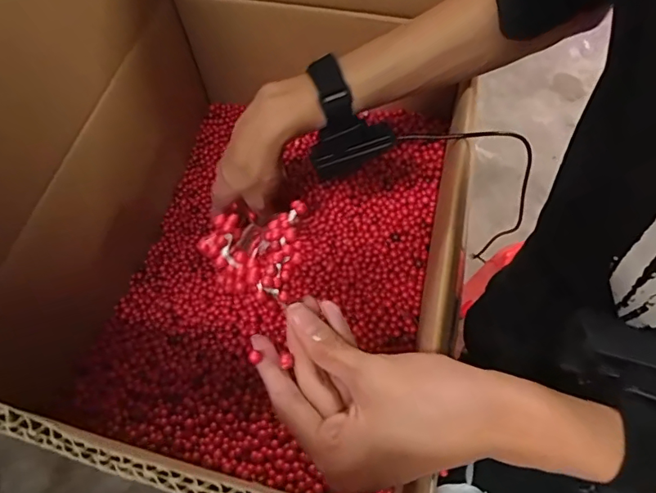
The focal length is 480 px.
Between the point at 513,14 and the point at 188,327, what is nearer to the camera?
the point at 513,14

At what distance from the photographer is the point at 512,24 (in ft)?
1.041

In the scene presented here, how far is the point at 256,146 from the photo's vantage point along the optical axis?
391 millimetres

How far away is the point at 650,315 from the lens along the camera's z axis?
277mm

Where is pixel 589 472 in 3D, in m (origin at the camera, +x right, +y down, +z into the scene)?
(0.123, 0.107, 0.227)

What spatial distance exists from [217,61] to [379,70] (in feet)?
0.873

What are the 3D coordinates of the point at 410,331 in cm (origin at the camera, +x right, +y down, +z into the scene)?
(7.4, 7.6, 43.4)

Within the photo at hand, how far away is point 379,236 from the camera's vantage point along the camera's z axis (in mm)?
490

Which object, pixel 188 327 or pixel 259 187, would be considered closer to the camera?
pixel 259 187

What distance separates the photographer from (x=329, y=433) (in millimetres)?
236

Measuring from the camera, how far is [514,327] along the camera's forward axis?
0.397 metres

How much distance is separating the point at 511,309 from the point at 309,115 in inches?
9.09

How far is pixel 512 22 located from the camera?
316mm

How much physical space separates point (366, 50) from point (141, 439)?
1.184 feet

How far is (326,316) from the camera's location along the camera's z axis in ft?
0.942

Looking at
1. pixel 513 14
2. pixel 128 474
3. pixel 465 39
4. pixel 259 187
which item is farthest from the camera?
pixel 259 187

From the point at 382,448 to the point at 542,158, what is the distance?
1.275 meters

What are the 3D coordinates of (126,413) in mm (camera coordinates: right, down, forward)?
(-170, 141, 406)

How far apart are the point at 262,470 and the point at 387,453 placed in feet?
0.563

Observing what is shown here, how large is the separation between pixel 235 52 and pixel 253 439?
0.402m

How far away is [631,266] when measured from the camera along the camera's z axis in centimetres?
26.9

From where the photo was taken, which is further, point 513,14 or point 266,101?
point 266,101

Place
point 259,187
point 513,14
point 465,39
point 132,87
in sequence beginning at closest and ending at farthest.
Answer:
point 513,14 → point 465,39 → point 259,187 → point 132,87
